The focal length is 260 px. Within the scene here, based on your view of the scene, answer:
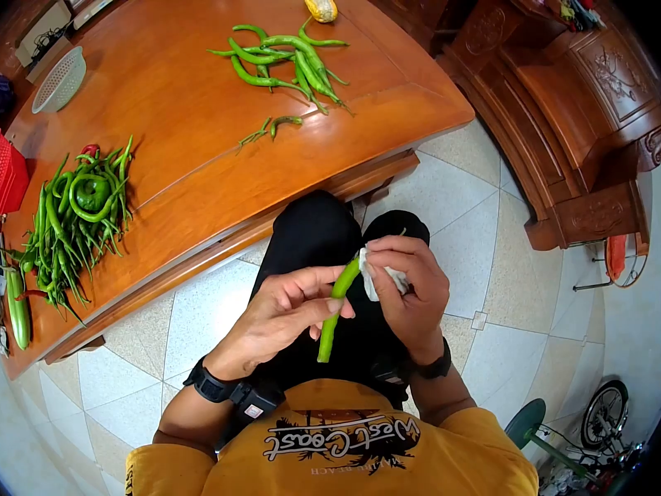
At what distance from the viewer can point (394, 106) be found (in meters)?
0.295

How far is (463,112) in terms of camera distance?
0.304 m

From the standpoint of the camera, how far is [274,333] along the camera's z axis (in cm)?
19.7

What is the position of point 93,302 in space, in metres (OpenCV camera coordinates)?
(-0.337, 0.079, 0.239)

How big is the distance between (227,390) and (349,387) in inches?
7.95

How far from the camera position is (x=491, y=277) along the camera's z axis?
0.898 metres

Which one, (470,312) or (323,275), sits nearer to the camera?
(323,275)

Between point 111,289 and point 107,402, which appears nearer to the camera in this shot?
point 111,289

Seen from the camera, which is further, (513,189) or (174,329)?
(513,189)

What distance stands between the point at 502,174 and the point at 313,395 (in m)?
1.167

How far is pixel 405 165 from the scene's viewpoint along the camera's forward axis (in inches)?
20.58

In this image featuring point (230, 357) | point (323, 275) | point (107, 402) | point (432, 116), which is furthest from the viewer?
point (107, 402)

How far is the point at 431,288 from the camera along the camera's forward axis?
204 millimetres

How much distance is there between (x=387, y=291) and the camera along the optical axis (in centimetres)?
22.6

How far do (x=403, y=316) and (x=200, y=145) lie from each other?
0.301 meters

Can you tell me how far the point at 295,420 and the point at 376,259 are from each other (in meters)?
0.195

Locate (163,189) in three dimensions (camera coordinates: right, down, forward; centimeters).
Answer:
(-20.7, -7.3, 26.2)

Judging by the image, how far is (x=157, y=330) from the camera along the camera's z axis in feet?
2.437

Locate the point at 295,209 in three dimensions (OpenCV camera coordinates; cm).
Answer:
(-5.4, -6.0, 39.3)

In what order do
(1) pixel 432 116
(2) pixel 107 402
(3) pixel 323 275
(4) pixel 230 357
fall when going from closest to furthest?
(4) pixel 230 357 < (3) pixel 323 275 < (1) pixel 432 116 < (2) pixel 107 402

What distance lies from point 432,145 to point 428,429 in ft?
3.171

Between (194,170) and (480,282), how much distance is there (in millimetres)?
1013

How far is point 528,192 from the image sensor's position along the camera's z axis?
0.848 m
